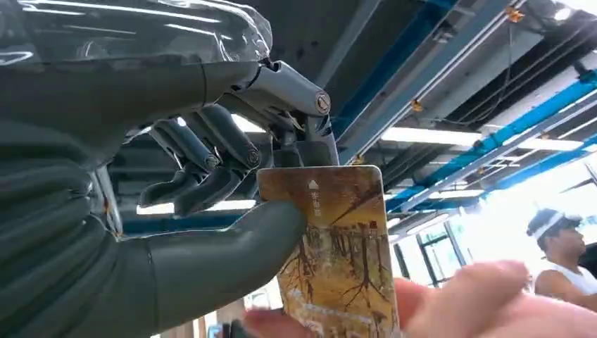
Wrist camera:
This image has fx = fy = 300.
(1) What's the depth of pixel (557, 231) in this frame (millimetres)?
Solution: 1468 millimetres from the camera.
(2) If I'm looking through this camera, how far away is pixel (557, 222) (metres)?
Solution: Roughly 1.466 metres from the viewpoint.
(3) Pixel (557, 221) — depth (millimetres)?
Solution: About 1470 millimetres.
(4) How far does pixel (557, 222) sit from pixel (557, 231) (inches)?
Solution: Roughly 1.7 inches.
